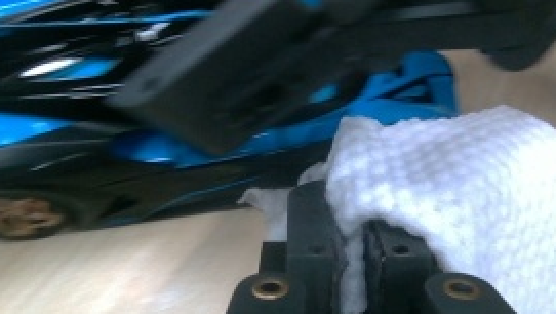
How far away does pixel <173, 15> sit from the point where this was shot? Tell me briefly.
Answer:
From the lens, pixel <173, 15> is about 10.4 cm away.
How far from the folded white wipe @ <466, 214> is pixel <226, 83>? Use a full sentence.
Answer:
In the real scene, pixel <226, 83> and the folded white wipe @ <466, 214> are separated by 4.8 cm, point to point.
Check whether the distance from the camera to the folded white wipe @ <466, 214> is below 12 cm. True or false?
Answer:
True
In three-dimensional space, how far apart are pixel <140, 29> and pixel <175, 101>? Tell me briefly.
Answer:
The estimated distance from pixel <175, 101> to pixel <140, 29> is 3.3 cm.
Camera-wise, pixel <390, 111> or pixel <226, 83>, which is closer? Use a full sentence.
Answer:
Measured from the camera, the closer of pixel <390, 111> and pixel <226, 83> is pixel <226, 83>.
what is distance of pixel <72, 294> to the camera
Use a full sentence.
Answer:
From the viewpoint of this photo, pixel <72, 294> is 10.0 cm away.
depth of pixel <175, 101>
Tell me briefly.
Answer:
The camera is separated from pixel <175, 101> by 7.8 cm.
